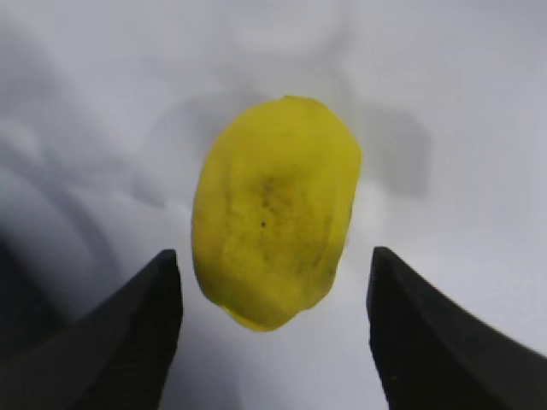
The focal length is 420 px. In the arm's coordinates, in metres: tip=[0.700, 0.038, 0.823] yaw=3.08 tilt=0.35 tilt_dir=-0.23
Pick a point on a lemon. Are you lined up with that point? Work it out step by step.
Lemon: pixel (279, 175)
Where the gripper would land: (271, 277)
Offset right in the image ≈ 0.005 m
Offset up in the image ≈ 0.034 m
Image right, in the arm's axes = (cos(yaw), sin(yaw)) = (cos(3.08), sin(3.08)) = (-0.998, 0.062)
Image up, in the arm's axes = (-sin(yaw), cos(yaw)) = (-0.062, -0.998)
Move = offset right · image right + offset up · image up = 0.005 · (-0.998, 0.062) + 0.034 · (-0.062, -0.998) = (-0.007, -0.034) m
Goal = tip + move = (0.700, 0.038) + (-0.007, -0.034) = (0.693, 0.004) m
Length of the move = √((-0.007)² + (-0.034)²) = 0.035 m
Lined up (within 0.02 m)? 0.035 ≥ 0.02, so no
